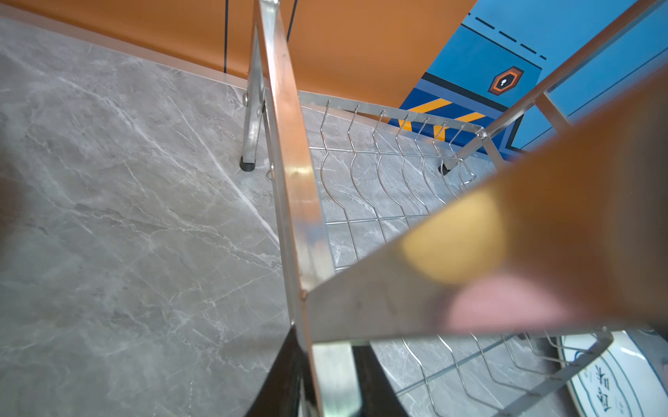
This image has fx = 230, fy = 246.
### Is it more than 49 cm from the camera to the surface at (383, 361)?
No

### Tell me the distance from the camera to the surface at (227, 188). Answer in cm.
23.3 cm

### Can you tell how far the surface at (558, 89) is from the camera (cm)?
38.9 cm

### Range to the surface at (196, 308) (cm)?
18.0 cm

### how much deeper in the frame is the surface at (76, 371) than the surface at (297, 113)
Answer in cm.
4.0 cm

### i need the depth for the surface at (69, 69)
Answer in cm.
22.7 cm

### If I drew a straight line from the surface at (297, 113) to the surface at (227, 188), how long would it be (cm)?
15.7 cm

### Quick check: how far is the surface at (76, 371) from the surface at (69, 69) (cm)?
25.4 cm

